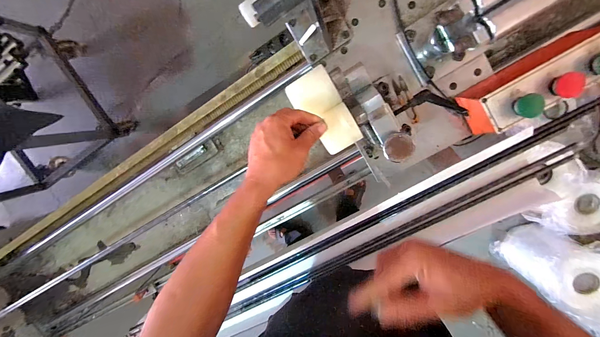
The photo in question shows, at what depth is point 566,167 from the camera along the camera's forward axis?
103.2 centimetres

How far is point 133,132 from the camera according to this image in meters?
1.522

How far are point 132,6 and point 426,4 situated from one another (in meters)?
1.576

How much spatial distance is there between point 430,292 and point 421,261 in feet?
0.105

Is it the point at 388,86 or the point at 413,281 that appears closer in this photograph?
the point at 413,281

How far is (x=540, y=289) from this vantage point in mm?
1088

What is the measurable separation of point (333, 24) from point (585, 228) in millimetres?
1416

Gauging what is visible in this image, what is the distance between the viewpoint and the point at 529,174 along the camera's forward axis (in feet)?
1.779

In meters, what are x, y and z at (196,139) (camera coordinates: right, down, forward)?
(-0.284, -0.079, 0.705)

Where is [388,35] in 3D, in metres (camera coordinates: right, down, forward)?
(0.180, -0.270, 0.519)

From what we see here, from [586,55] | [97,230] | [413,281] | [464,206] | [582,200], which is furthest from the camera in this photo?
[582,200]

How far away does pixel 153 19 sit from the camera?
1.402 m

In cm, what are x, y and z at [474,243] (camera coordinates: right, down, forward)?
(99.5, 42.8, 146.0)

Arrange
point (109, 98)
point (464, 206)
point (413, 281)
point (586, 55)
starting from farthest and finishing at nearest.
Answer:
point (109, 98) > point (464, 206) > point (586, 55) > point (413, 281)

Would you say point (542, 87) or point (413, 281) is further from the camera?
point (542, 87)

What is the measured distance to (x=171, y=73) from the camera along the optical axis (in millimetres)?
1523

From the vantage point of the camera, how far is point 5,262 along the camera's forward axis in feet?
3.044

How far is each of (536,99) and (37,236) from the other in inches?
55.31

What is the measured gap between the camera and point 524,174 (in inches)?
21.51

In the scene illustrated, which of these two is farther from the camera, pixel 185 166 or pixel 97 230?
pixel 97 230

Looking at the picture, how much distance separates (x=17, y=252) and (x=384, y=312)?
1.286 m

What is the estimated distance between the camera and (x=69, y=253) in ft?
2.828

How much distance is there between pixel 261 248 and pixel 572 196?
57.98 inches
